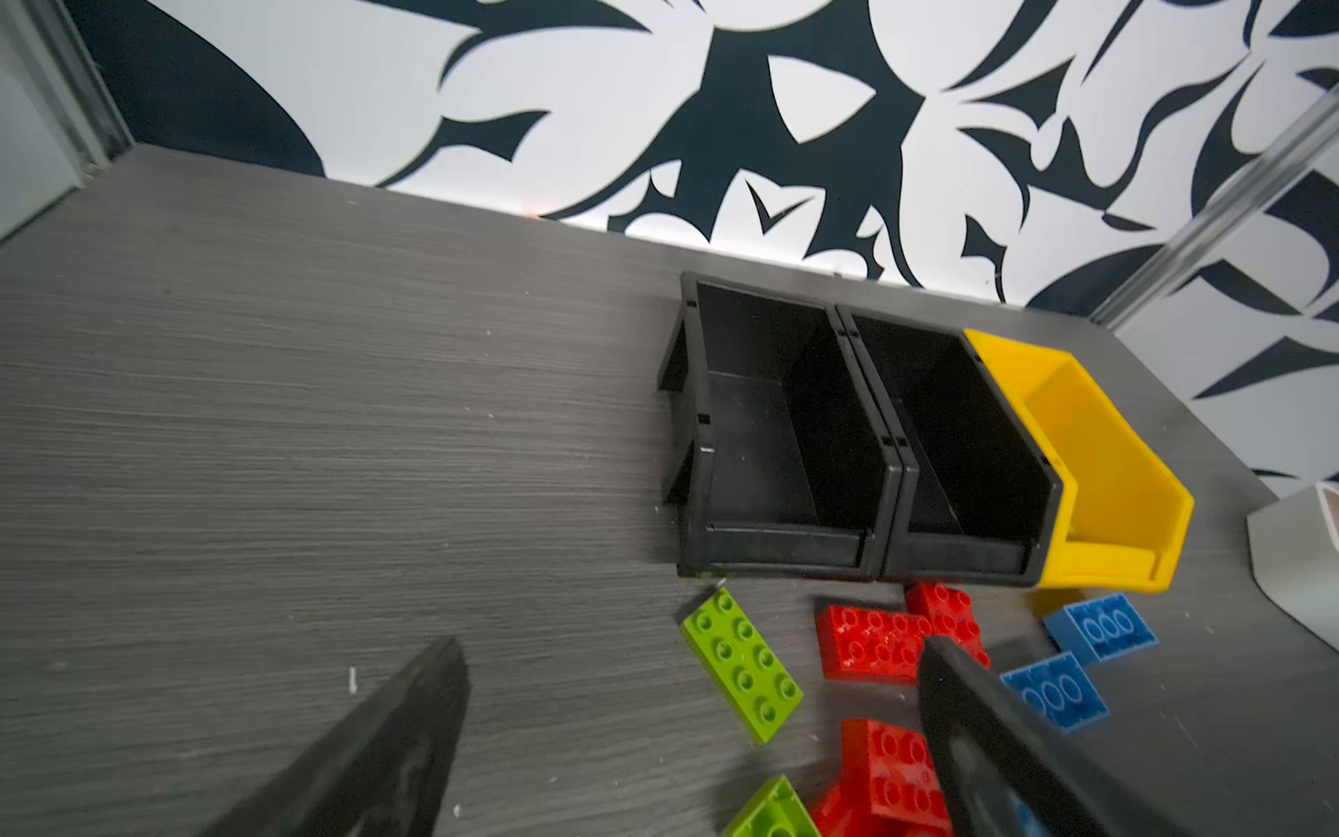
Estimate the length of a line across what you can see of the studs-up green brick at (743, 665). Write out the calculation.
True size ≈ 3.1 cm
Opposite edges: (717, 685), (768, 647)
Size in pixels = sqrt((768 - 717)^2 + (685 - 647)^2) = 64 px
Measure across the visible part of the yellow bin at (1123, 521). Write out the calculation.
True size ≈ 18.7 cm
Opposite edges: (1060, 351), (1128, 590)
Size in pixels = sqrt((1128 - 1060)^2 + (590 - 351)^2) = 248 px
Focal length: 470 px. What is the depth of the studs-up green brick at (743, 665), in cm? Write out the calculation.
Depth = focal length * true size / size in pixels = 470 * 3.1 / 64 = 22.8 cm
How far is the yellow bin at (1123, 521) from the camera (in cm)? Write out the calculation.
Depth = focal length * true size / size in pixels = 470 * 18.7 / 248 = 35.4 cm
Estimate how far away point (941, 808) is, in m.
0.197
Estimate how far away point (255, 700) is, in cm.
18.8
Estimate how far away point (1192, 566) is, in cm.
40.6
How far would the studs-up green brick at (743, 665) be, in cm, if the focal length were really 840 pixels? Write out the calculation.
Depth = focal length * true size / size in pixels = 840 * 3.1 / 64 = 40.7 cm
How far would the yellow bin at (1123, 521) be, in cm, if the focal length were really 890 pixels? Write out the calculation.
Depth = focal length * true size / size in pixels = 890 * 18.7 / 248 = 67.1 cm
